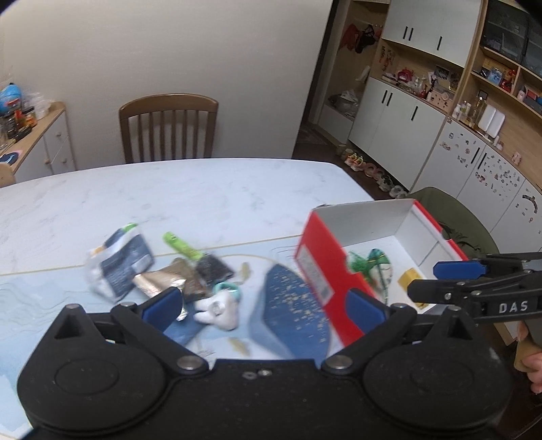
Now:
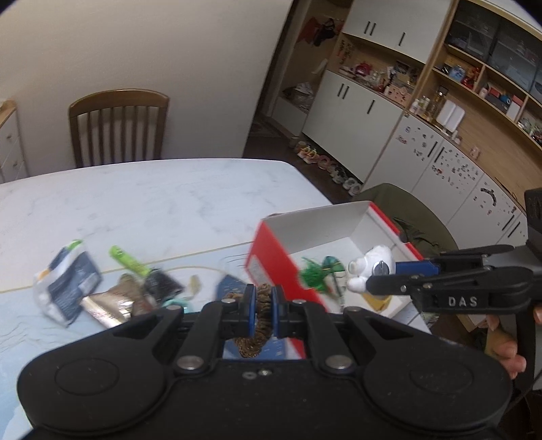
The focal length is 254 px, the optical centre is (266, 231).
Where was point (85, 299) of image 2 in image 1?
[138, 276]
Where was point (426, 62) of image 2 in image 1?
[464, 66]
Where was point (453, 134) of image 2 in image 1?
[495, 139]
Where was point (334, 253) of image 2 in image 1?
[379, 247]
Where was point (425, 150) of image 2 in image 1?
[468, 156]
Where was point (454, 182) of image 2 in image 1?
[497, 189]
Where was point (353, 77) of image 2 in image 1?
[396, 84]
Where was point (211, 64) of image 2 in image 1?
[257, 71]
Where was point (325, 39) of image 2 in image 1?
[366, 46]
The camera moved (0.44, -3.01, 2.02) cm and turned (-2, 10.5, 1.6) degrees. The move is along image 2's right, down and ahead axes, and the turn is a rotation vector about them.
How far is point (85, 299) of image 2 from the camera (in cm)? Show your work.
Same point in image 1: (138, 276)
Lens distortion: too large to triangulate
Depth ≈ 25.6 cm
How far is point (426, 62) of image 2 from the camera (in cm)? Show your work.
Same point in image 1: (464, 66)
Lens distortion: too large to triangulate
Depth ≈ 136.2 cm
